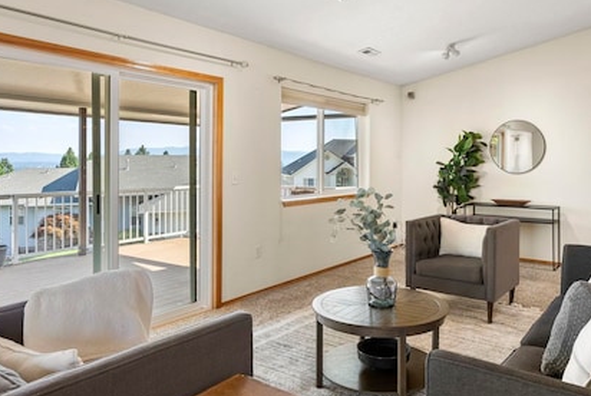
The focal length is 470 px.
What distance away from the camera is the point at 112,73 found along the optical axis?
3.38 meters

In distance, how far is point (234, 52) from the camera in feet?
13.4

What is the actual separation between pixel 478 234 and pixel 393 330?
1750 mm

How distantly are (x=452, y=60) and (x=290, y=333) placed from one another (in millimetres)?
3827

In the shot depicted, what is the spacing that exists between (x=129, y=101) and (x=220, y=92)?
73 cm

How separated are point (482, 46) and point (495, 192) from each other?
1823 mm

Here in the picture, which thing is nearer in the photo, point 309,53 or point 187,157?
point 187,157

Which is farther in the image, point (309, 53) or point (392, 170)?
point (392, 170)

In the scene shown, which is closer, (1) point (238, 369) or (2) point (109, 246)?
(1) point (238, 369)

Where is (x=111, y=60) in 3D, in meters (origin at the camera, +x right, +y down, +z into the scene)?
(-1.23, -0.93, 3.29)

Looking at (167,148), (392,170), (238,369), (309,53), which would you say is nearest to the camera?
(238,369)

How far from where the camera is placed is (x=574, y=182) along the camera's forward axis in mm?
5102

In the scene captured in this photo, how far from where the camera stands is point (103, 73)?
3350 mm

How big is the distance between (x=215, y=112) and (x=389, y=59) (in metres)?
2.25

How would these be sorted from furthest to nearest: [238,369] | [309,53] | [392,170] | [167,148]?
[392,170] > [309,53] > [167,148] > [238,369]

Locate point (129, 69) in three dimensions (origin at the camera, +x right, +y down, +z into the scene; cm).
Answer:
(-116, -92, 345)

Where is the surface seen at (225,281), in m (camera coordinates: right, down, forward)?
(-0.57, 0.70, 4.17)

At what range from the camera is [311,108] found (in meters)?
5.32

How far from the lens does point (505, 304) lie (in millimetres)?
3927

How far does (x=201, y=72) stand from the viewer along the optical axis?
385 cm

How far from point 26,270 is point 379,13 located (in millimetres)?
3175

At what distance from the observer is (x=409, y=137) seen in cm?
648

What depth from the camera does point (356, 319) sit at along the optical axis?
8.21 feet
